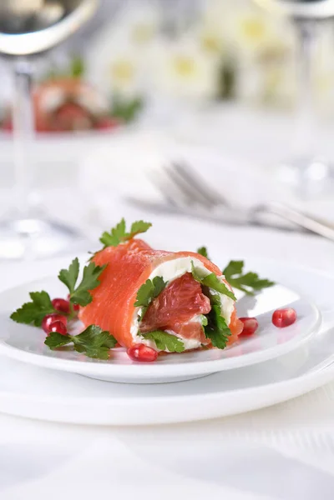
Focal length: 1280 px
### Planning a pinch grasp on the wine glass stem located at (22, 132): how wide is it?
1.1 cm.

### which one closer to camera, the green herb garnish located at (85, 342) or the wine glass stem located at (22, 132)?
The green herb garnish.

